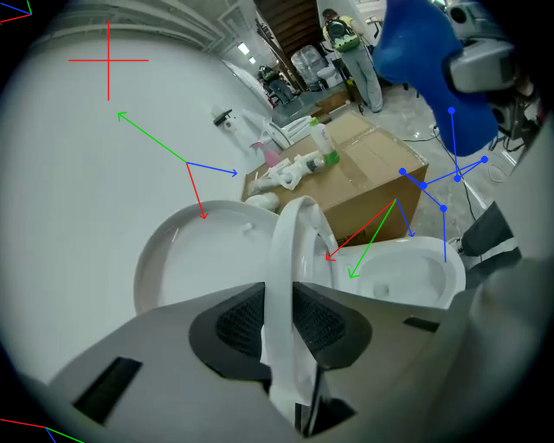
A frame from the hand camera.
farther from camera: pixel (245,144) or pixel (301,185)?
Pixel (245,144).

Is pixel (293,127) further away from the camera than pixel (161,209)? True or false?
True.

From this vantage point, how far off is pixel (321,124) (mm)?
Approx. 396 millimetres.

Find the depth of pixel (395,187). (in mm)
Approx. 325 millimetres.

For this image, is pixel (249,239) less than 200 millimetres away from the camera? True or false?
False.

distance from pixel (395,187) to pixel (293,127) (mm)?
Approx. 1678 millimetres.

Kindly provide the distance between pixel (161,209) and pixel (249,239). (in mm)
Approx. 420 millimetres.

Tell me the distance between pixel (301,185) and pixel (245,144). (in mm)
Approx. 980 millimetres.

